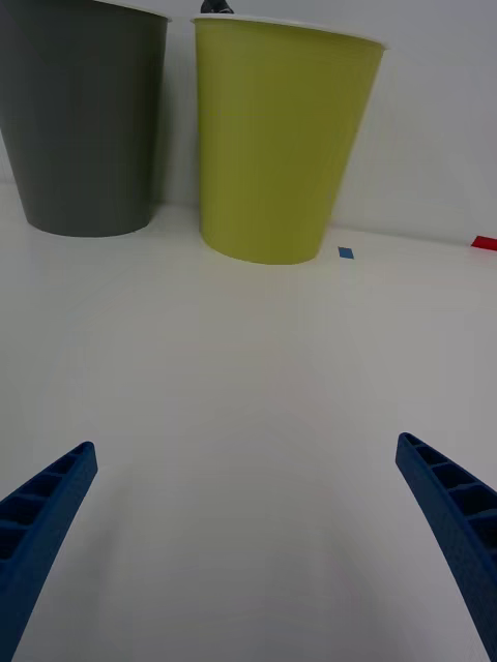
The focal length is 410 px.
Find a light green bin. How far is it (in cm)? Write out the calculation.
Pixel: (274, 145)
Endpoints: (233, 257), (291, 23)
Size in pixels = √((291 − 233)² + (257 − 23)²) = 241 px
Real size ≈ 23.0 cm
Distance = focal length × real size ÷ size in pixels = 410 × 23.0 ÷ 241 = 39.1 cm
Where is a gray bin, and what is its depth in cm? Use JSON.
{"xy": [88, 124], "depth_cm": 41.2}
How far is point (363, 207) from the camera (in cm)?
61.6
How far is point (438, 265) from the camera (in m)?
0.55
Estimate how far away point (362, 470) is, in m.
0.24
